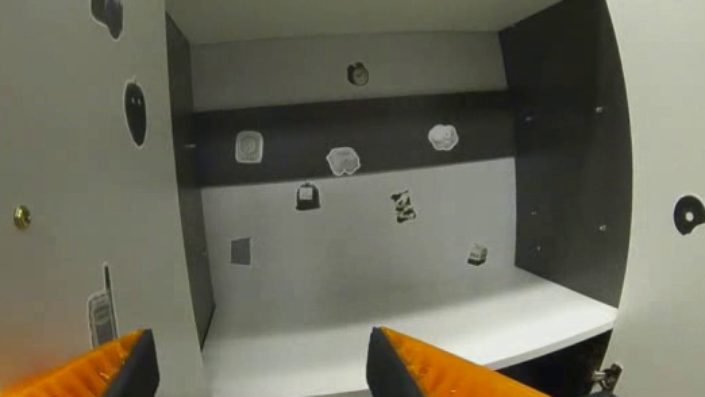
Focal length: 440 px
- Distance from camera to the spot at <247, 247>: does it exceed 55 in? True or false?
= false
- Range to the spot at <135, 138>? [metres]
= 0.209
